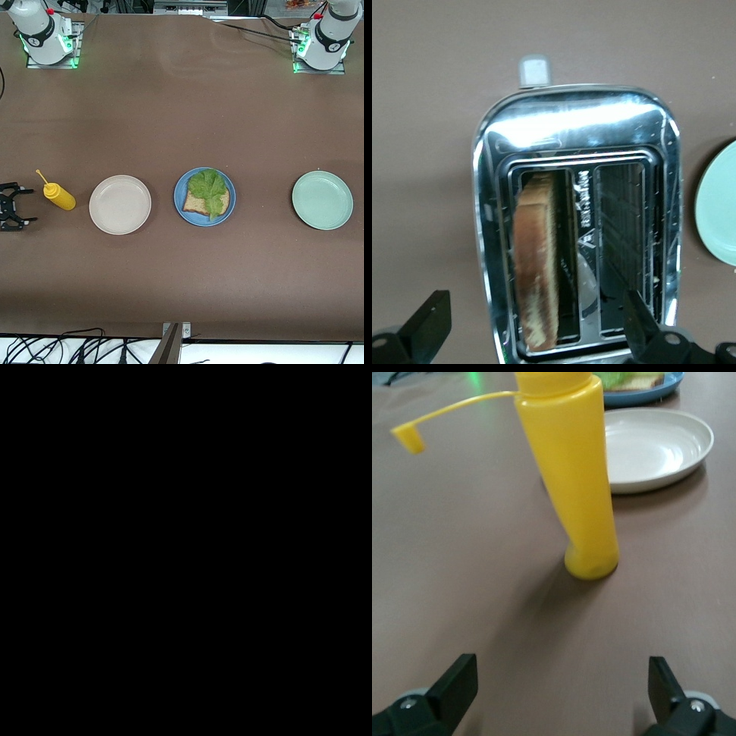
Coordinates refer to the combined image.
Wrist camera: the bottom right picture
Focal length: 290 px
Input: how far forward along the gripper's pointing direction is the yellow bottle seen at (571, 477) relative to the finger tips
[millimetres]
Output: approximately 17 millimetres
